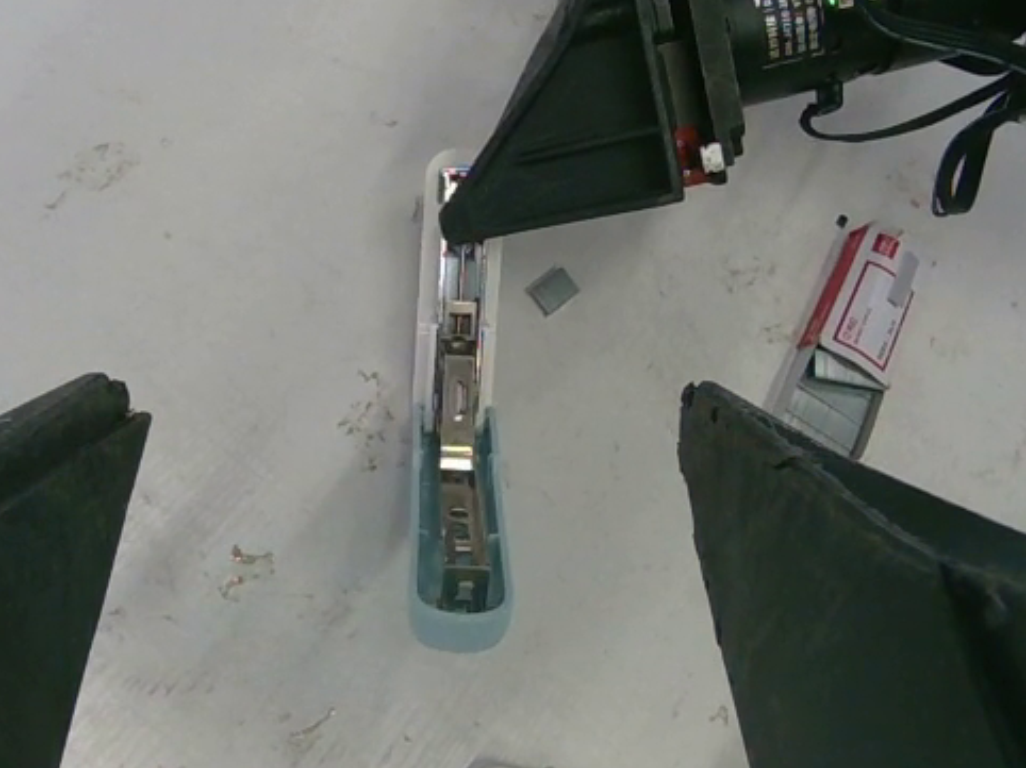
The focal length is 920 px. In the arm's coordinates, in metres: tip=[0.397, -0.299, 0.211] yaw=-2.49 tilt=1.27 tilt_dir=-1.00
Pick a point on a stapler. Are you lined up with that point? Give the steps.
Stapler: at (460, 492)
Going straight down, the gripper lands at: (290, 533)
Gap right in the image ≈ 0.049 m
Gap up in the image ≈ 0.010 m
Image right, in the arm's axes = (cos(yaw), sin(yaw)) = (cos(-2.49), sin(-2.49)) = (-0.795, -0.606)
Image up, in the arm's axes = (-sin(yaw), cos(yaw)) = (0.606, -0.795)
Move = gap right × image right + gap up × image up = 0.049 × (-0.795, -0.606) + 0.010 × (0.606, -0.795) = (-0.033, -0.038) m
Goal = tip + move = (0.397, -0.299) + (-0.033, -0.038) = (0.364, -0.337) m
Length of the move = √((-0.033)² + (-0.038)²) = 0.050 m
Lined up (within 0.02 m)? 0.050 ≥ 0.02, so no
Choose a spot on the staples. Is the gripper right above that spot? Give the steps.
Staples: at (554, 288)
Going straight down, the gripper lands at: (290, 533)
Gap right in the image ≈ 0.102 m
Gap up in the image ≈ 0.102 m
Image right, in the arm's axes = (cos(yaw), sin(yaw)) = (cos(-2.49), sin(-2.49)) = (-0.795, -0.606)
Image up, in the arm's axes = (-sin(yaw), cos(yaw)) = (0.606, -0.795)
Move = gap right × image right + gap up × image up = 0.102 × (-0.795, -0.606) + 0.102 × (0.606, -0.795) = (-0.019, -0.143) m
Goal = tip + move = (0.397, -0.299) + (-0.019, -0.143) = (0.378, -0.442) m
Length of the move = √((-0.019)² + (-0.143)²) = 0.144 m
Lined up (within 0.02 m)? 0.144 ≥ 0.02, so no
